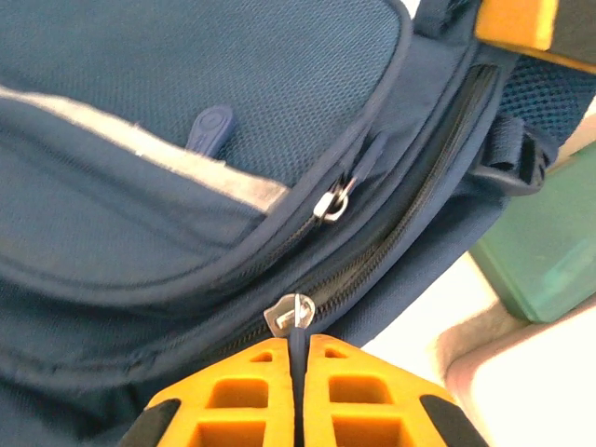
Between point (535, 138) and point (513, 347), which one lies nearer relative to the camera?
point (535, 138)

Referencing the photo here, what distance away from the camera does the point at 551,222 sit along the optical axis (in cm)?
21.1

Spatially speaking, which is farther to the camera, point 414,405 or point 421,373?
point 421,373

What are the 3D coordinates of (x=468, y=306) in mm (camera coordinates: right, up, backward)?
(107, -52, -220)

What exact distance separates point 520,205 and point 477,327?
77mm

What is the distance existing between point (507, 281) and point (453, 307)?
0.034 meters

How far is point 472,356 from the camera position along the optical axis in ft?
0.665

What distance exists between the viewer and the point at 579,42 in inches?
4.58

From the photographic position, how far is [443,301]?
220 millimetres

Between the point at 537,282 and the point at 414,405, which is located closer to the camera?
the point at 414,405

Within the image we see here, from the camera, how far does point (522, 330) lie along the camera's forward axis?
20.6 centimetres

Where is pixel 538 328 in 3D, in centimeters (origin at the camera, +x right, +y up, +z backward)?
(13.5, -5.9, -19.8)

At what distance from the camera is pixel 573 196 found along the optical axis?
8.49 inches

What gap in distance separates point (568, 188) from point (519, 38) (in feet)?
0.427

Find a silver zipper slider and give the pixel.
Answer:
[291,313]

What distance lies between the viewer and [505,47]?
0.138 meters

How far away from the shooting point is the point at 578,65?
11.9 centimetres

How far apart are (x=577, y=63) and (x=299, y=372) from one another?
0.132 metres
